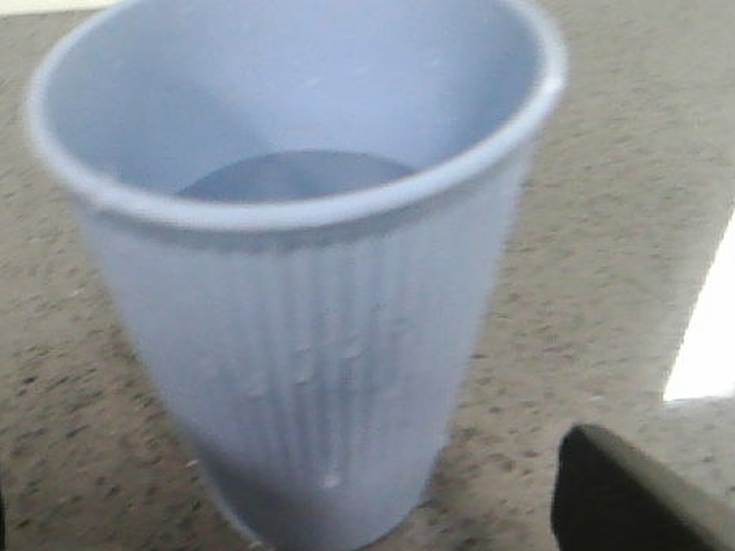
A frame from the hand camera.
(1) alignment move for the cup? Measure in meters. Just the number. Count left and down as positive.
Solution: -0.002, -0.030
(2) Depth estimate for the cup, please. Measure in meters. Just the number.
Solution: 0.107
